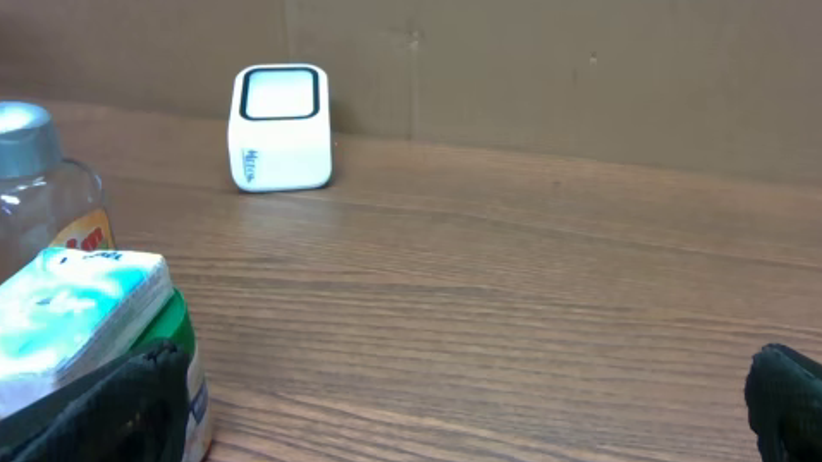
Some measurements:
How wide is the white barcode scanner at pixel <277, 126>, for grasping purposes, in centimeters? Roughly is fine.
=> 9 centimeters.
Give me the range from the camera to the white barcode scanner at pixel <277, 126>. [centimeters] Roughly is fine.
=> 51 centimeters.
